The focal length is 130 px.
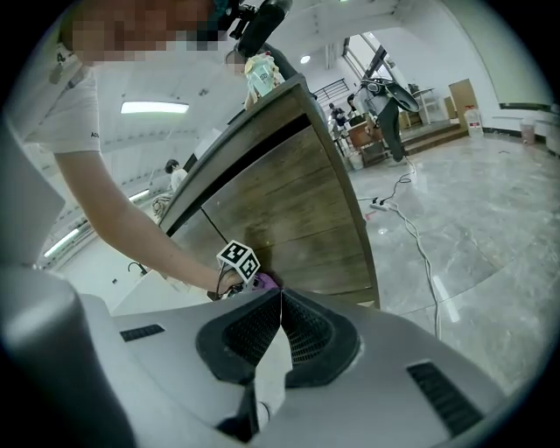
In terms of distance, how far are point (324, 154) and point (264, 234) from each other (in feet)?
0.764

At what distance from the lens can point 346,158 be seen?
7.858 ft

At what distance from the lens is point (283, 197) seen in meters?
0.276

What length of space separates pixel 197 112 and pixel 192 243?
339.8 cm

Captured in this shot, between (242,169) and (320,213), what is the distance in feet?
0.630

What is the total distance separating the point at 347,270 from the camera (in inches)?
12.70

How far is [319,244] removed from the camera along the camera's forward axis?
1.009 feet

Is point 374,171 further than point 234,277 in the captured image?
Yes

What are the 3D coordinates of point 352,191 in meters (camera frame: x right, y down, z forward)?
(0.133, -0.060, 0.228)

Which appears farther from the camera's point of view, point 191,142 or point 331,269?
point 191,142

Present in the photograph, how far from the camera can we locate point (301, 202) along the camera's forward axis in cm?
27.0

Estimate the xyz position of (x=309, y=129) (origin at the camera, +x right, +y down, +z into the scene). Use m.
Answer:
(0.049, -0.161, 0.199)

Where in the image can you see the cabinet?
[289, 210]

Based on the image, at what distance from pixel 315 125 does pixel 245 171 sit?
16.7cm

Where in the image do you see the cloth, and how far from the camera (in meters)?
(265, 281), 0.414 meters

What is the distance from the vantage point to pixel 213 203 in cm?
34.2

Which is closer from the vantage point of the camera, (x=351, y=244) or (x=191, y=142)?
(x=351, y=244)

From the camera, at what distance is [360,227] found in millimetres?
256

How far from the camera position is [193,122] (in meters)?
2.364
